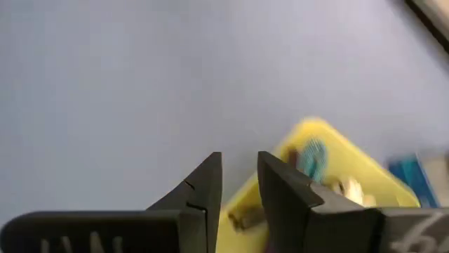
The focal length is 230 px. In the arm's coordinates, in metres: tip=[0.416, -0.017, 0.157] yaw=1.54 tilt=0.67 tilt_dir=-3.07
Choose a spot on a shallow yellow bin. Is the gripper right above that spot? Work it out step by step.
Shallow yellow bin: at (349, 162)
Spot straight below the gripper: (243, 183)
Offset right in the image ≈ 0.097 m
Offset up in the image ≈ 0.015 m
Image right, in the arm's axes = (cos(yaw), sin(yaw)) = (cos(1.54), sin(1.54)) = (0.031, 1.000)
Image up, in the arm's axes = (-sin(yaw), cos(yaw)) = (-1.000, 0.031)
Move = offset right × image right + offset up × image up = 0.097 × (0.031, 1.000) + 0.015 × (-1.000, 0.031) = (-0.012, 0.097) m
Target = tip + move = (0.416, -0.017) + (-0.012, 0.097) = (0.404, 0.080) m
Length of the move = √((-0.012)² + 0.097²) = 0.098 m
Lined up (within 0.02 m)? 0.098 ≥ 0.02, so no
